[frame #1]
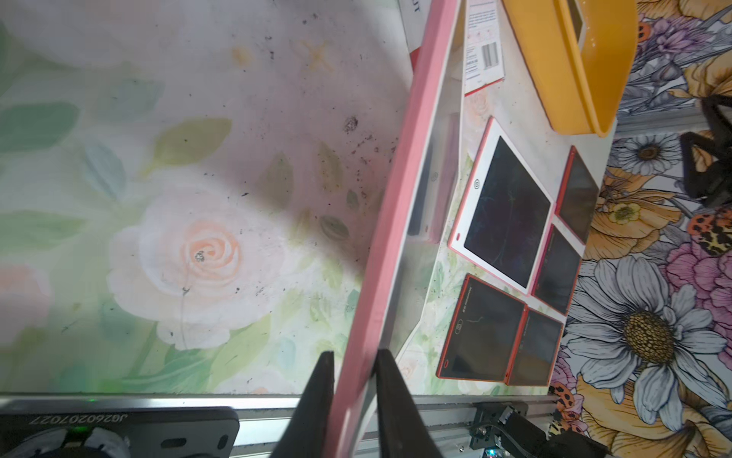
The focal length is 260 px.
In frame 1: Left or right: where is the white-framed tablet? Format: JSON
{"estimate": "right"}
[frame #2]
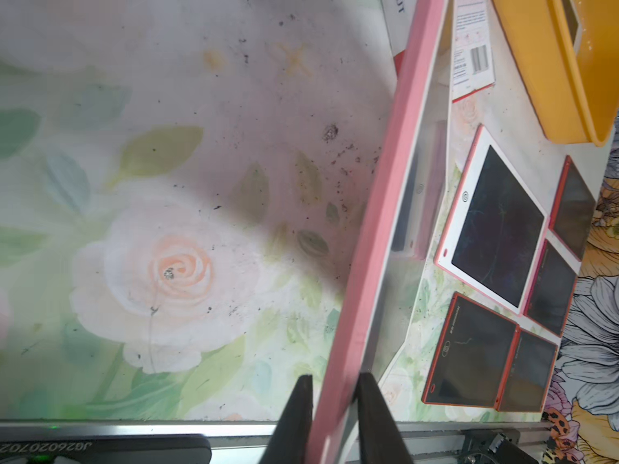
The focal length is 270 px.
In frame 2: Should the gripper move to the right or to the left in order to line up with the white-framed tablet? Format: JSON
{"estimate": "right"}
